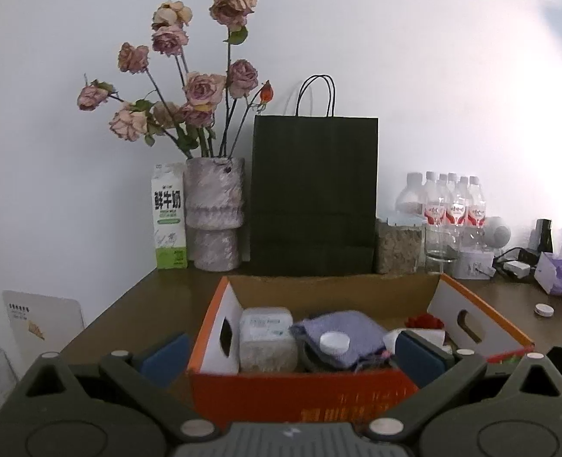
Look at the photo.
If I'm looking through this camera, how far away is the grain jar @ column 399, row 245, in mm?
Approximately 654mm
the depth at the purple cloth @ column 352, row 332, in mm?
Approximately 343mm
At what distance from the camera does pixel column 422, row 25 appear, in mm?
Approximately 649mm
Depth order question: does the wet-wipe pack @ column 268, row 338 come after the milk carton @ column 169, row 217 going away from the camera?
Nope
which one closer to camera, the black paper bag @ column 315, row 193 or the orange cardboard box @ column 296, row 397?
The orange cardboard box
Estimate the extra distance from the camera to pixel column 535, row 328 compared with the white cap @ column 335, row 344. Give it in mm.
Approximately 87mm
